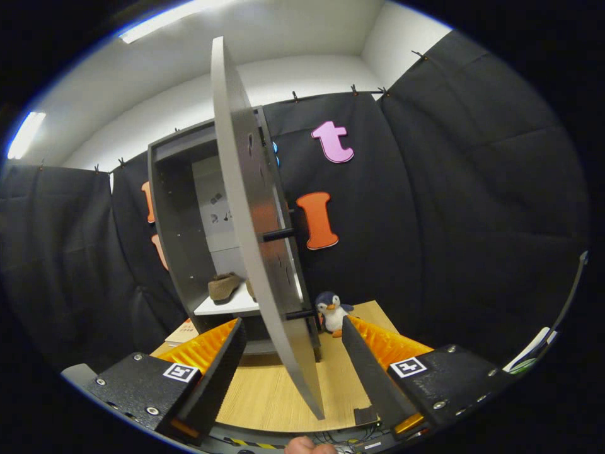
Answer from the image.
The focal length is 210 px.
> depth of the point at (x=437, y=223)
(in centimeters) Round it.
92 centimeters
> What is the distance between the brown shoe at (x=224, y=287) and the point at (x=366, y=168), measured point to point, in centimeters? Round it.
93 centimeters
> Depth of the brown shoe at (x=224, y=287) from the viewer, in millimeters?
570 millimeters
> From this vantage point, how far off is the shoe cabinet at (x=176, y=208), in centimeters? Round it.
60 centimeters
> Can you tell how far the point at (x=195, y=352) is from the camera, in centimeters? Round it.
8 centimeters
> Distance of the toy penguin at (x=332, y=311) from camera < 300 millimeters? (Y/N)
N
